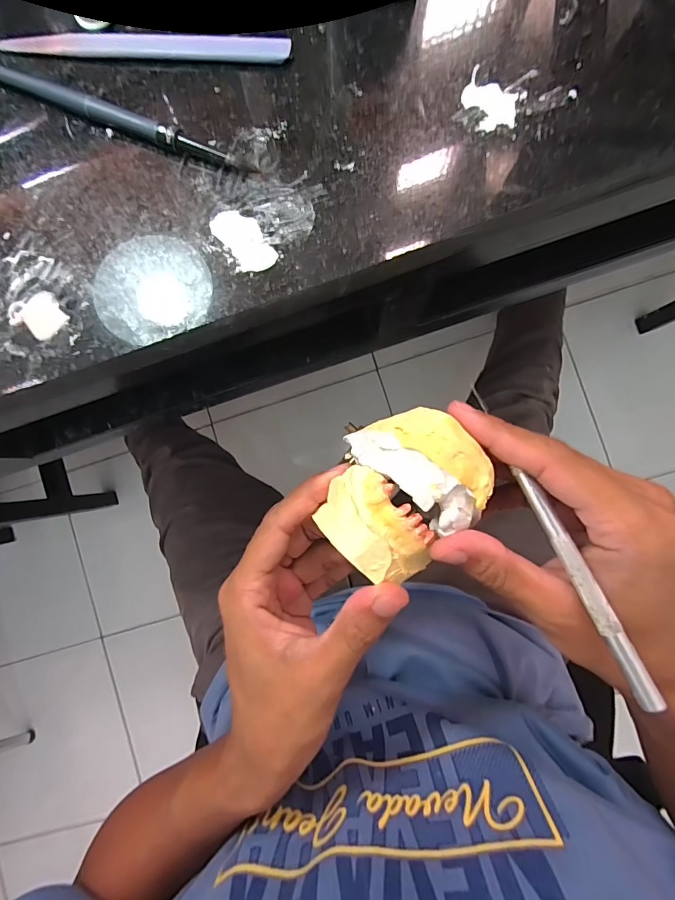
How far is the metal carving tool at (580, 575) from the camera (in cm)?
17.2
